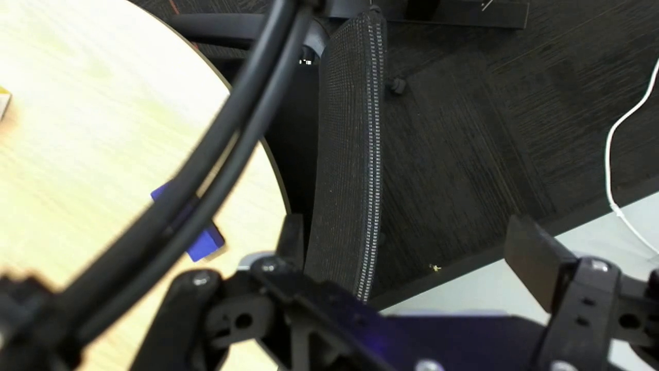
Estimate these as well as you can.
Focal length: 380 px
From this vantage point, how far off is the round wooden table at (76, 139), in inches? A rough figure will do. Around 23 in.
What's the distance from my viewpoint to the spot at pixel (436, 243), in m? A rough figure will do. I'd say 1.36 m.
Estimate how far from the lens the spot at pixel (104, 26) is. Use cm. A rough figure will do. Somewhere near 55 cm.
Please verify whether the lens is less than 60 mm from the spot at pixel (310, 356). nope
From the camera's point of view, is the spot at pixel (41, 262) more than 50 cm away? yep
